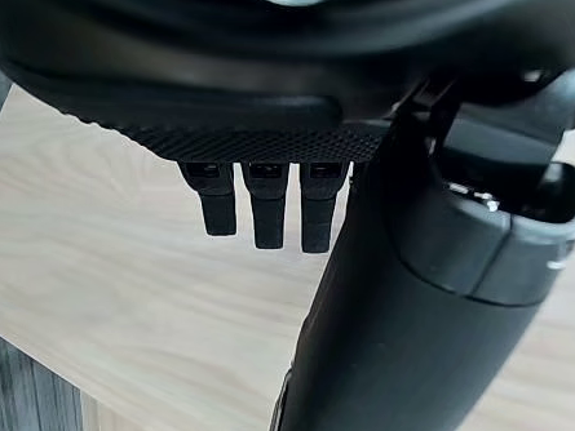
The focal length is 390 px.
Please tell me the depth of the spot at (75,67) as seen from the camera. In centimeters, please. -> The spot at (75,67) is at a depth of 5.7 cm.
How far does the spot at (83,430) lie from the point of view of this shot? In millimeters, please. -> Relative to the camera, the spot at (83,430) sits at a depth of 783 mm.
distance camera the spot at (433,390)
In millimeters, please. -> The distance between the lens and the spot at (433,390) is 64 mm.
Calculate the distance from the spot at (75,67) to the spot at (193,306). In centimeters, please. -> The direct distance between the spot at (75,67) and the spot at (193,306) works out to 28.8 cm.
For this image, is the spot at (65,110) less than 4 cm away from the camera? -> No.
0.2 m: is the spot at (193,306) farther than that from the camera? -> Yes.
